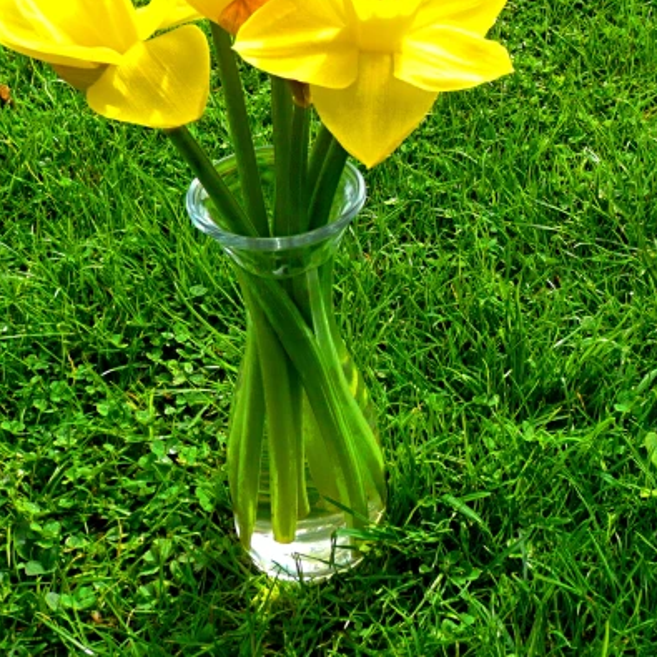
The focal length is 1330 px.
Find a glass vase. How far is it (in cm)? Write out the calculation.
Position in the image: (296, 395)
Endpoints: (270, 148), (316, 577)
Size in pixels = sqrt((316 - 270)^2 + (577 - 148)^2) = 431 px
Physical size ≈ 17.3 cm
Depth = focal length * physical size / size in pixels = 1330 * 17.3 / 431 = 53.4 cm
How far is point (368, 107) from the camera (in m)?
0.410
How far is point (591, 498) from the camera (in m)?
0.625
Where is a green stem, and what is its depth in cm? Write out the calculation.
Position in the image: (280, 424)
Endpoints: (243, 281), (290, 541)
Size in pixels = sqrt((290 - 243)^2 + (541 - 281)^2) = 264 px
Physical size ≈ 10.3 cm
Depth = focal length * physical size / size in pixels = 1330 * 10.3 / 264 = 51.9 cm
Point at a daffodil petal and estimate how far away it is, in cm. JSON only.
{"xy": [30, 34], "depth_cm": 40.8}
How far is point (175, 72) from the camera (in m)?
0.416
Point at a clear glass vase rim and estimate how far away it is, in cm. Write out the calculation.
Position in the image: (281, 242)
Endpoints: (187, 213), (360, 210)
Size in pixels = sqrt((360 - 187)^2 + (213 - 210)^2) = 173 px
Physical size ≈ 6.2 cm
Depth = focal length * physical size / size in pixels = 1330 * 6.2 / 173 = 47.7 cm
